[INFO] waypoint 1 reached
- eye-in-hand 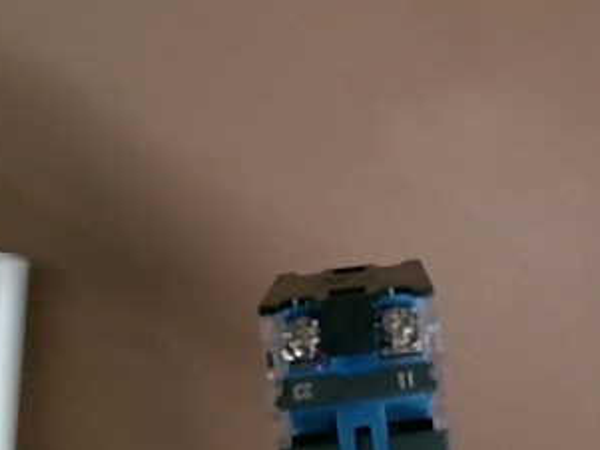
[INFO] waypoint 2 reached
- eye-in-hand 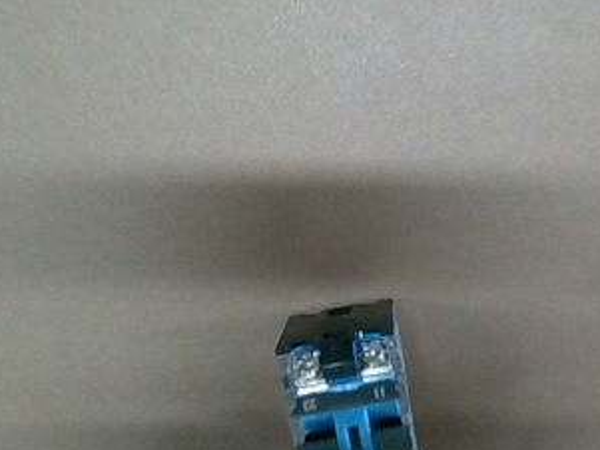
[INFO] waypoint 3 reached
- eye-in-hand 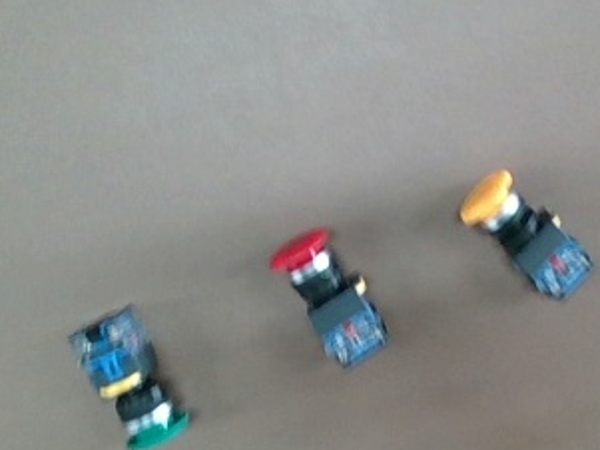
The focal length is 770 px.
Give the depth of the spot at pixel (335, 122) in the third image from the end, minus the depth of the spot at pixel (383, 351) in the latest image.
-0.064 metres

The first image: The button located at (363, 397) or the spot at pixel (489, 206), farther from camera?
the spot at pixel (489, 206)

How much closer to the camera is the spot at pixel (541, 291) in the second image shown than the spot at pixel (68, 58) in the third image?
0.258 metres

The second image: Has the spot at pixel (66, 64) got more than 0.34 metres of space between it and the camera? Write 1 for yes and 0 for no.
0

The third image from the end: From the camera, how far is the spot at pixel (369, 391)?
0.131 metres

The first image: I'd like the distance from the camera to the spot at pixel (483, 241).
0.412 metres

